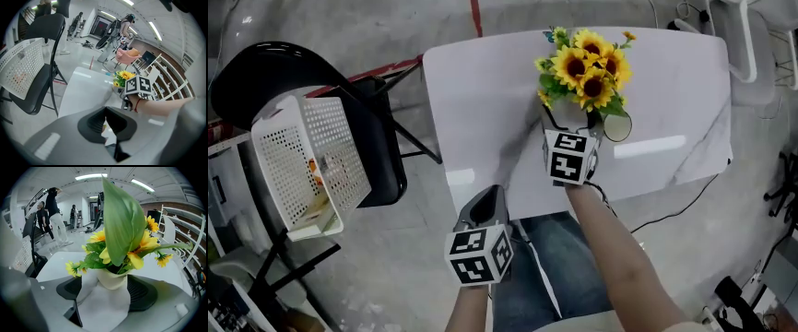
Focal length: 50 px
* **estimated depth of the sunflower vase near (x=111, y=278):** 10.7 cm
* **estimated depth of pixel (x=95, y=256):** 10.1 cm
* **estimated depth of pixel (x=67, y=223):** 322.1 cm
* **estimated depth of pixel (x=104, y=280):** 12.4 cm
* **estimated depth of pixel (x=61, y=254):** 25.0 cm
* **estimated depth of pixel (x=146, y=259):** 23.6 cm
* **sensor-to-pixel (x=85, y=213) distance:** 348.8 cm
* **viewer distance to pixel (x=111, y=287):** 12.2 cm
